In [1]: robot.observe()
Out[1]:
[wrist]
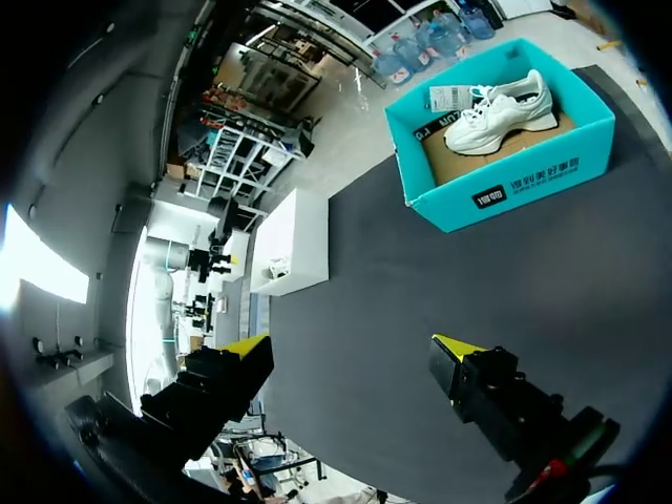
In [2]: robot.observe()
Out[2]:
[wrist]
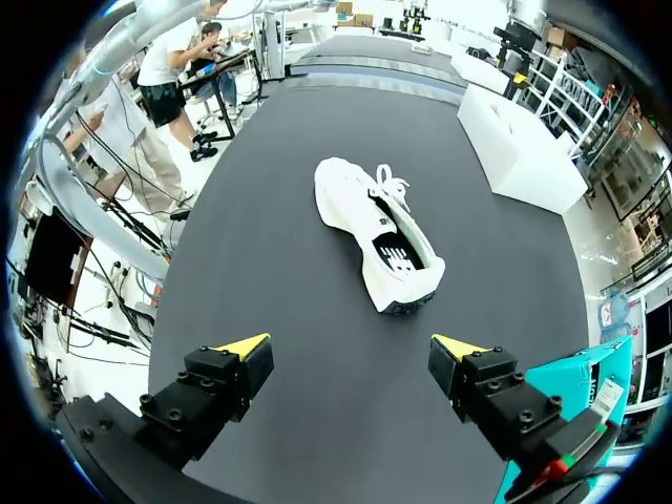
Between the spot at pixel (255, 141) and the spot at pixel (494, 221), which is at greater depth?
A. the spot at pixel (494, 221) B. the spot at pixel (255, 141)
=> B
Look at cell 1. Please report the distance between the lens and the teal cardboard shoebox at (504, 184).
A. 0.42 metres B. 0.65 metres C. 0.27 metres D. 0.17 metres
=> C
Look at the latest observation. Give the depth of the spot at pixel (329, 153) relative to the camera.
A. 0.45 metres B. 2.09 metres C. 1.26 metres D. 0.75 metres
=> A
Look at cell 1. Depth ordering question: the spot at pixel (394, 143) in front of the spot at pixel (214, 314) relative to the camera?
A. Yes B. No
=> A
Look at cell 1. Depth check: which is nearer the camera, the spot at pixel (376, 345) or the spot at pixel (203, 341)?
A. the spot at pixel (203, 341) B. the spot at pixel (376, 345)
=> B
